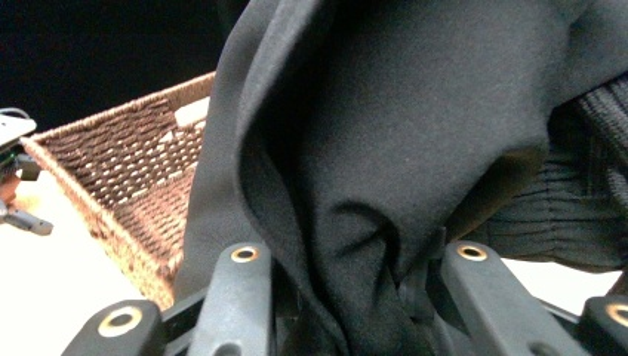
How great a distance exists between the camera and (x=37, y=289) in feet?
1.046

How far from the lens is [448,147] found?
0.068 metres

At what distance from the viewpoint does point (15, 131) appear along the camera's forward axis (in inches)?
14.06

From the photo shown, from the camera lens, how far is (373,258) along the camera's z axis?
0.244 ft

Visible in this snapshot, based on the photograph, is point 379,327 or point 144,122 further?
point 144,122

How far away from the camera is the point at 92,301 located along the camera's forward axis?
30.4 cm

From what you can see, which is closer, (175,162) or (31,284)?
(31,284)

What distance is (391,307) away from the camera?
0.075 metres

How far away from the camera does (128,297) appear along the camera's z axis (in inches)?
12.08

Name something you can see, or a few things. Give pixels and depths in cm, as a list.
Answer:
- brown woven rectangular basket (126, 165): 39.3 cm

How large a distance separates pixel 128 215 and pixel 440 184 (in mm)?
414

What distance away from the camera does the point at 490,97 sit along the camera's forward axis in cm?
6.7

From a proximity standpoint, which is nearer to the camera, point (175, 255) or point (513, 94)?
point (513, 94)

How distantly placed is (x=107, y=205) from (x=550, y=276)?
491mm

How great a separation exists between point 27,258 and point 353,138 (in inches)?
17.23

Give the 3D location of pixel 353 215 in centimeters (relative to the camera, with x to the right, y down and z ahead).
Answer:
(0.9, 0.9, 7.3)

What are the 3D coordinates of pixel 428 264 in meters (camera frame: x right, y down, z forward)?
(0.027, 0.021, 0.077)

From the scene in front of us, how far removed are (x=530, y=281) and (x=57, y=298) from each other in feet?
1.490
